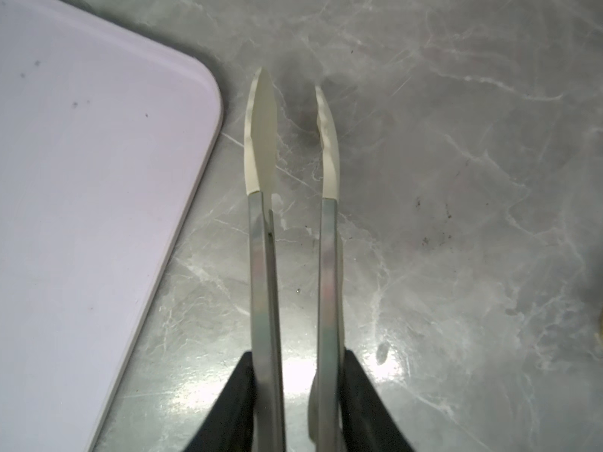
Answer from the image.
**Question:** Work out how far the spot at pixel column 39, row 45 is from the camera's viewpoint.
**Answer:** Roughly 18.8 centimeters from the viewpoint.

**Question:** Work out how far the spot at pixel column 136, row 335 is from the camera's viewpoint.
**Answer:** Roughly 18.6 centimeters from the viewpoint.

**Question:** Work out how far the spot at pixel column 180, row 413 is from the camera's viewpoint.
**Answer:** Roughly 18.8 centimeters from the viewpoint.

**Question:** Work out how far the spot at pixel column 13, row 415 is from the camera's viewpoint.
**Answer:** Roughly 19.4 centimeters from the viewpoint.

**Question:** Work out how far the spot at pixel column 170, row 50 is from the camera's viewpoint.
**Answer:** Roughly 17.1 centimeters from the viewpoint.

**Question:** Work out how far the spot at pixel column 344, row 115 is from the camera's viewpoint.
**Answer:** Roughly 17.6 centimeters from the viewpoint.

